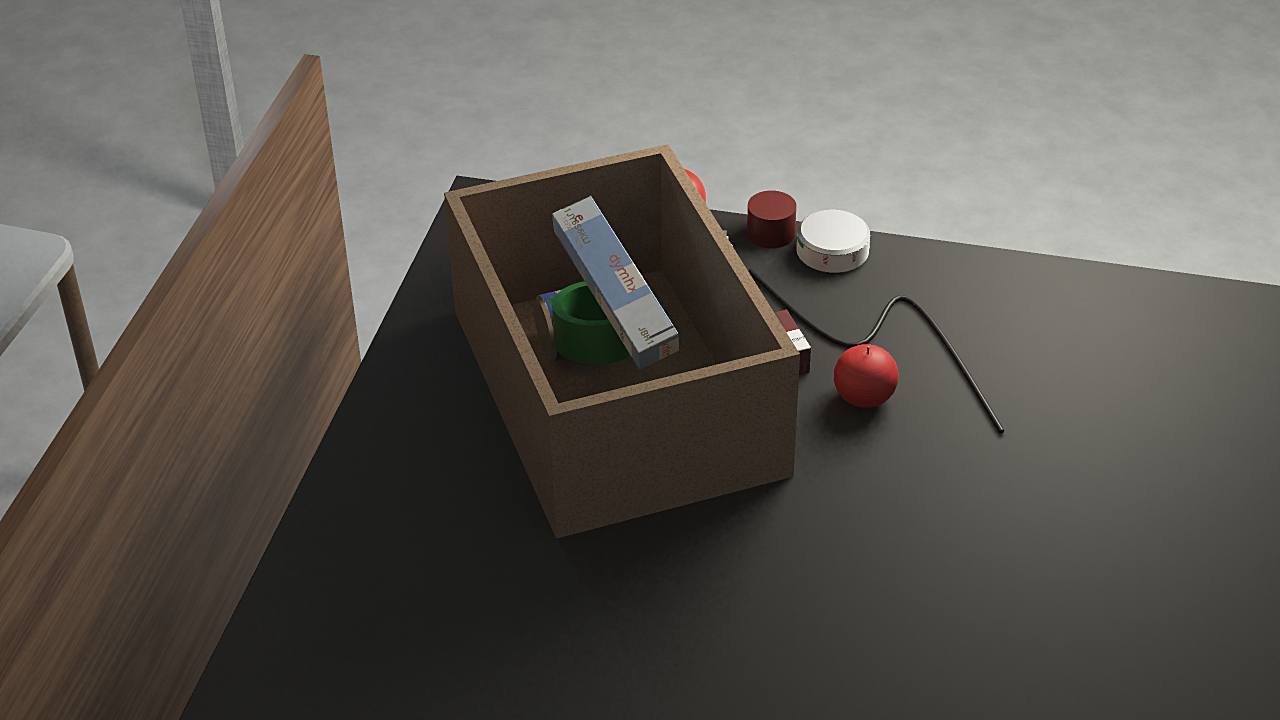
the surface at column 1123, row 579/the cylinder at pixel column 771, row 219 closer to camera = The surface at column 1123, row 579
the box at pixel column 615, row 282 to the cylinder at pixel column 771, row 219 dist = 1.1 ft
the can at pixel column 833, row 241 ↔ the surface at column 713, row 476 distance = 1.3 ft
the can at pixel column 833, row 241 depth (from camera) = 7.8 ft
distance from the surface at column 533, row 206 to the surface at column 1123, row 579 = 2.5 ft
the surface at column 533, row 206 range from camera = 7.5 ft
